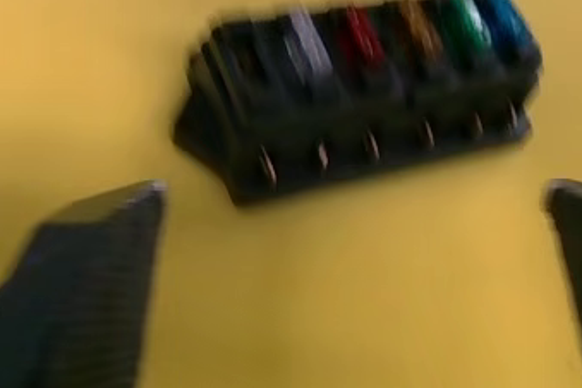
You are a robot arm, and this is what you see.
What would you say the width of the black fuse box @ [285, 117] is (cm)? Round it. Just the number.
4
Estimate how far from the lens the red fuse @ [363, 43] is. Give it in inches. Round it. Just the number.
7
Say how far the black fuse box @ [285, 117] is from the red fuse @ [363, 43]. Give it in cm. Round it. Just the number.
3
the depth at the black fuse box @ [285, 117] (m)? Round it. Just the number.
0.16
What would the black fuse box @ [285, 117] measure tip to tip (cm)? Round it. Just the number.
10
